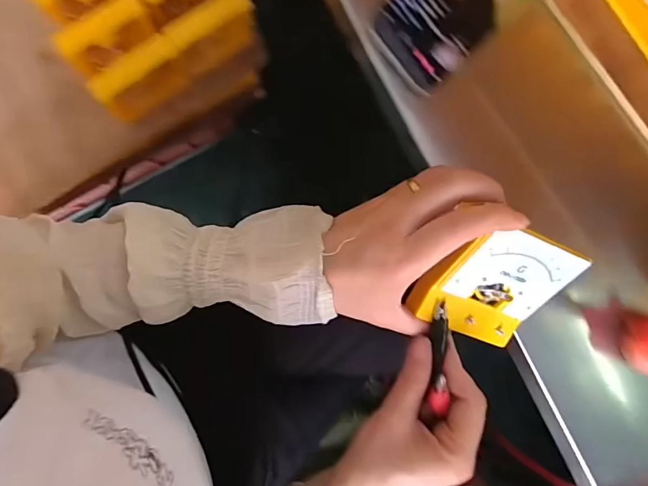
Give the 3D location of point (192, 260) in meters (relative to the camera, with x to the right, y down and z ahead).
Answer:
(-0.090, 0.012, 0.286)

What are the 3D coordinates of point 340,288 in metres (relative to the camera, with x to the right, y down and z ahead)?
(0.011, 0.029, 0.273)

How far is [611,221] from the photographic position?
437 millimetres

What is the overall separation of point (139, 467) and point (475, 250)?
217mm

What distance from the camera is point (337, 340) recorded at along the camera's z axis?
1.622 ft

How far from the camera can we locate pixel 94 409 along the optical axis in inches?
7.57

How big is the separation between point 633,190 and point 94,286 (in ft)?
1.553

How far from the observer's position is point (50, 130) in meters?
0.449

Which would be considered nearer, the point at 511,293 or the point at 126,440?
the point at 126,440

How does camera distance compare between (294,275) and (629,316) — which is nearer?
(294,275)

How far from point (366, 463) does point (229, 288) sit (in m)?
0.150

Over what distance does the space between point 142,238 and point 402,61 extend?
222mm

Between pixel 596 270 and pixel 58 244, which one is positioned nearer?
pixel 58 244

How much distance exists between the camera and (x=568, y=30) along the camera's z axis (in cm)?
33.8

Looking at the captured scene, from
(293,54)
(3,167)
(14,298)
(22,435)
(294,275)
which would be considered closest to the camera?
(22,435)

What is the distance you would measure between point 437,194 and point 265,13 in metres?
0.693

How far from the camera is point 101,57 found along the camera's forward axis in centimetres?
40.1

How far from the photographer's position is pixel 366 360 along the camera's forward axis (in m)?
0.493

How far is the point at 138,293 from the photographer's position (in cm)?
27.6

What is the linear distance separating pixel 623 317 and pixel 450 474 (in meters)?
0.217

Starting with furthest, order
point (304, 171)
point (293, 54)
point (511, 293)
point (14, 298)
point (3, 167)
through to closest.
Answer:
point (304, 171) > point (293, 54) > point (3, 167) > point (511, 293) > point (14, 298)

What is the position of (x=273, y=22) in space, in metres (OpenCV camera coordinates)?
(-0.096, -0.417, 0.797)

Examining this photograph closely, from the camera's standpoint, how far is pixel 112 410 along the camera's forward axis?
20.2cm
